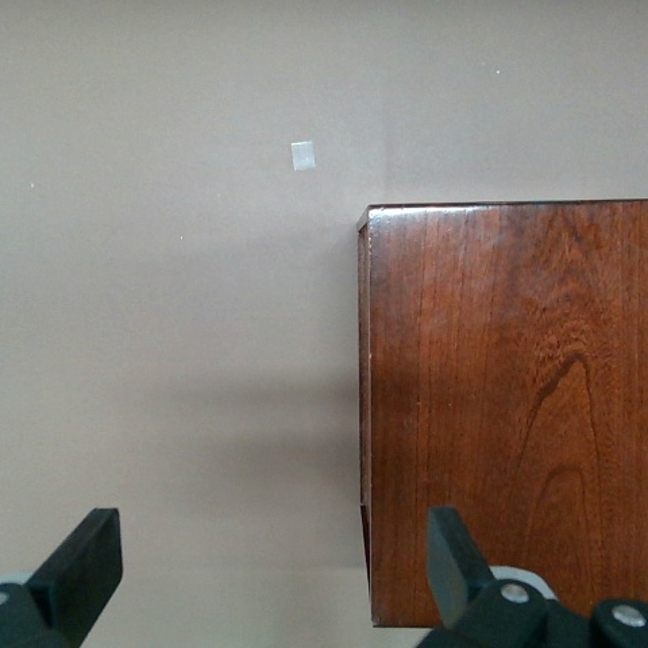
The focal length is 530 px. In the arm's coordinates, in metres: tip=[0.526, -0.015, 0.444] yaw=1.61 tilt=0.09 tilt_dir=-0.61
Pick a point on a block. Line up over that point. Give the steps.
Block: at (536, 334)
Where the gripper would land: (320, 321)
Error right in the picture ≈ 0.169 m
Error up in the picture ≈ 0.018 m (measured in the arm's xy plane; from this camera angle, the point appears below the landing spot)
Picture right, in the arm's axes = (cos(yaw), sin(yaw)) = (cos(1.61), sin(1.61)) = (-0.039, 0.999)
Picture up, in the arm's axes = (-sin(yaw), cos(yaw)) = (-0.999, -0.039)
Move = error right · picture right + error up · picture up = 0.169 · (-0.039, 0.999) + 0.018 · (-0.999, -0.039) = (-0.025, 0.168) m
New position = tip + move = (0.526, -0.015) + (-0.025, 0.168) = (0.501, 0.153) m
Length of the move = √((-0.025)² + 0.168²) = 0.170 m
Already lined up (within 0.02 m)? 0.170 ≥ 0.02, so no
